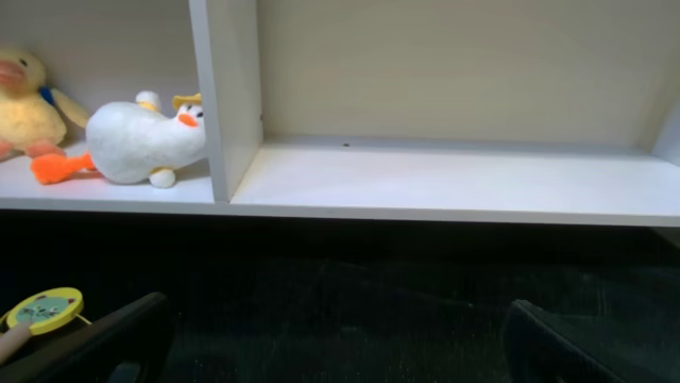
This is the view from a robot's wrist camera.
Operator: Is the yellow duck plush on the gripper's right or left side?
Robot: left
Operator: How much reach is still needed along the approach axis to get level with the yellow duck plush?
Robot: about 291 millimeters
